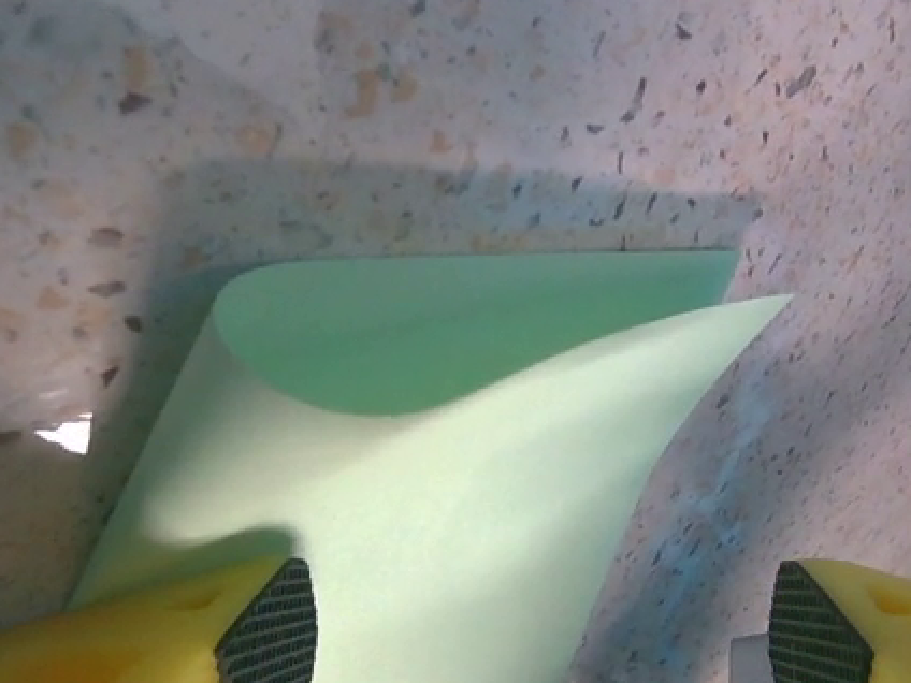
> Say whether the thin pale mint-green paper sheet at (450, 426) is less than 1 cm from the pincer tips. Reply YES or NO.
NO
